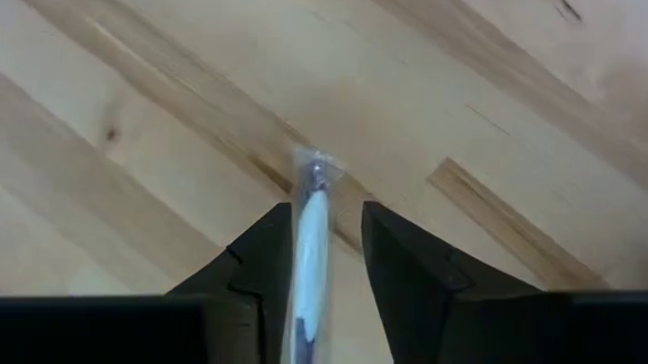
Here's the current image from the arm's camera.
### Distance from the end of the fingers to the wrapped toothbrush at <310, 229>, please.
3.4 cm.

